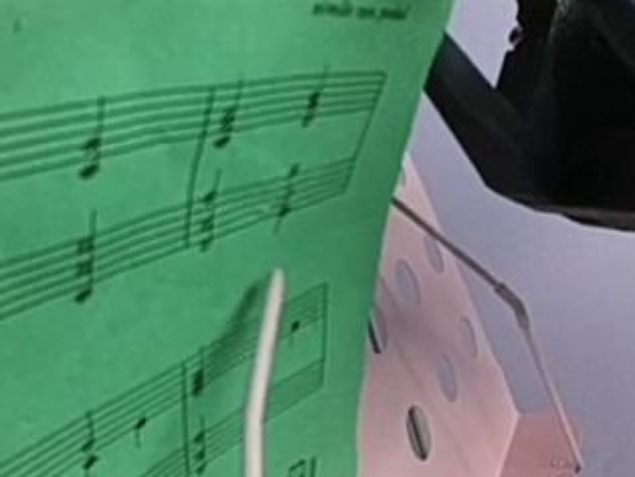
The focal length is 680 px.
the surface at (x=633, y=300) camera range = 70.1 centimetres
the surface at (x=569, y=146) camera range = 15.6 centimetres
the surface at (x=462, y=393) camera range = 26.5 centimetres
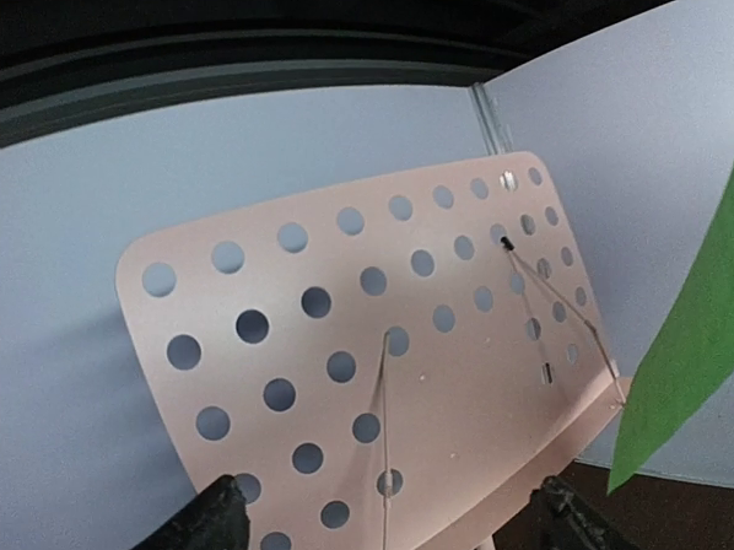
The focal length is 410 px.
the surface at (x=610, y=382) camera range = 37.6 centimetres
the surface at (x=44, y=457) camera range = 38.5 centimetres
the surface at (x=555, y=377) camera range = 33.7 centimetres
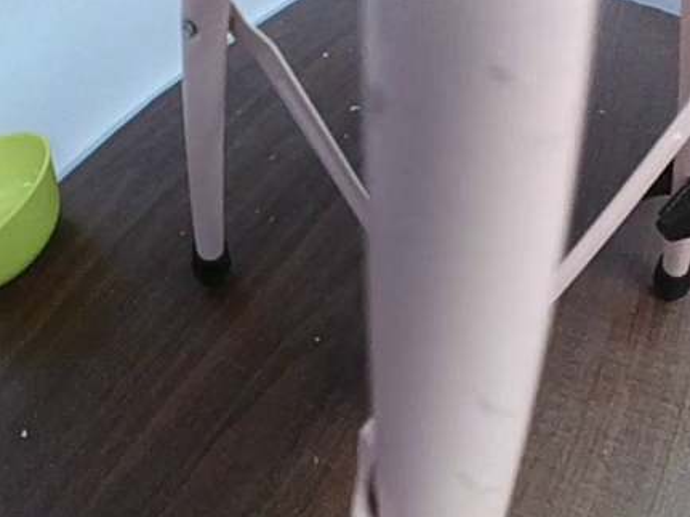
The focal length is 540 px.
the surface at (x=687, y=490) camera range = 17.2 centimetres
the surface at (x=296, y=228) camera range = 28.9 centimetres
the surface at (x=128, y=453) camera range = 21.4 centimetres
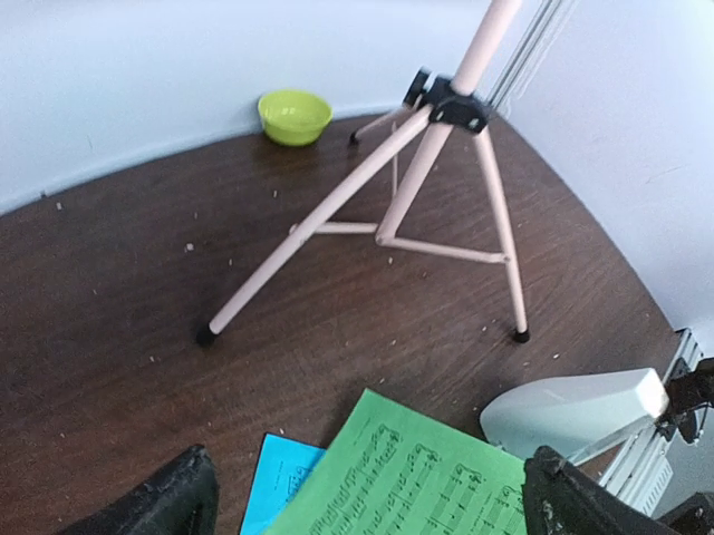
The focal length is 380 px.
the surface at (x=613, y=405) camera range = 25.9 centimetres
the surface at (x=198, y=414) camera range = 32.6 centimetres
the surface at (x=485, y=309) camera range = 48.8 centimetres
